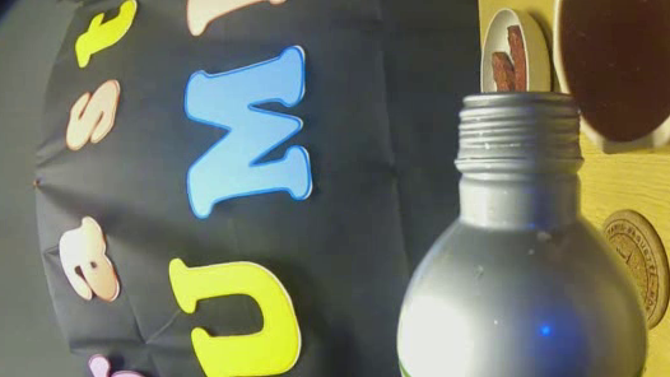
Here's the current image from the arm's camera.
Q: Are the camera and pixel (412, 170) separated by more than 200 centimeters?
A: no
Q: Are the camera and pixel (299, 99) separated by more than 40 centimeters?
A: yes
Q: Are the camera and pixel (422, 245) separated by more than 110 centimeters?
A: no
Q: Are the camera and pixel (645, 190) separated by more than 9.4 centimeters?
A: yes
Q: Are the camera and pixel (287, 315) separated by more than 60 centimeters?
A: yes
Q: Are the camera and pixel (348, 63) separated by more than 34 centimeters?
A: yes
